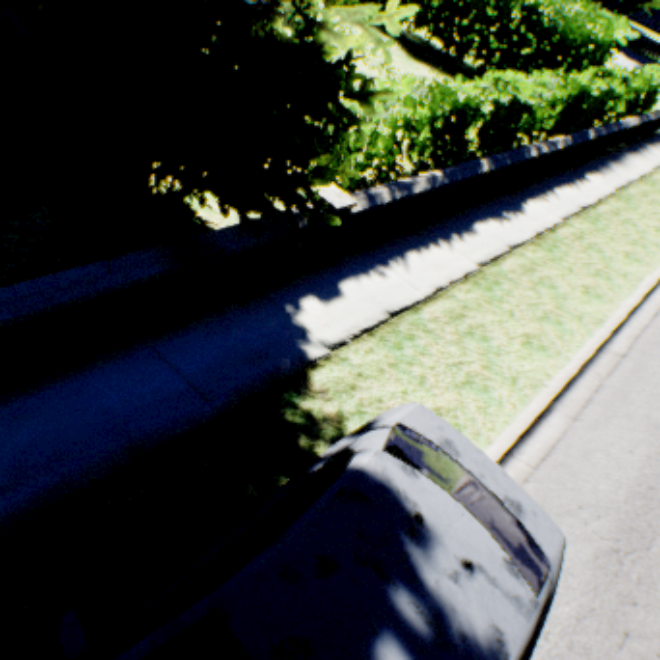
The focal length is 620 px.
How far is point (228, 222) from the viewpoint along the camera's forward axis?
851cm

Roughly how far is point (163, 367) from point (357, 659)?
3705mm

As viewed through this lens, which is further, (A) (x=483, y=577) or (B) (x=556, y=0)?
(B) (x=556, y=0)

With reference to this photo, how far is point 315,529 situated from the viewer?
10.9ft

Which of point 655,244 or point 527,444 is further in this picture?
point 655,244

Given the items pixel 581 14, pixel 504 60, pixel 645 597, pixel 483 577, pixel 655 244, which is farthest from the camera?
pixel 504 60

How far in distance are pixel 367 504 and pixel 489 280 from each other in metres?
6.88

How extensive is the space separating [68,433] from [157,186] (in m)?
2.95

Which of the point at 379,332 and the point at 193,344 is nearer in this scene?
the point at 193,344

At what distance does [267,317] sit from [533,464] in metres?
3.46

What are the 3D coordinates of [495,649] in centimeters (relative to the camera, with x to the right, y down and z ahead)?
(86, 169, 328)

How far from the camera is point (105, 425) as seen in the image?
519 cm

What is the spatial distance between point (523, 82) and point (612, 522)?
948cm

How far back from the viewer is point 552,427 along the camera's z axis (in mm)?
7775

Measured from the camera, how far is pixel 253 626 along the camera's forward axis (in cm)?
286

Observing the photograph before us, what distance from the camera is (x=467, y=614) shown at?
3.34 metres

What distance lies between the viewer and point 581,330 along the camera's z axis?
9.71 meters

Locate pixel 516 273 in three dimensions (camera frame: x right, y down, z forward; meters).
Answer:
(3.03, -0.92, 10.39)

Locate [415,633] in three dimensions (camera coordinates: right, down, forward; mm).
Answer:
(426, 1541, 3114)

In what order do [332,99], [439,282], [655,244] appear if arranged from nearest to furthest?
[332,99] < [439,282] < [655,244]

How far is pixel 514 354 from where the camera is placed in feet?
27.9

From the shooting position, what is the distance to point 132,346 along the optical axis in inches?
236

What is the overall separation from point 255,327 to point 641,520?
4826 mm
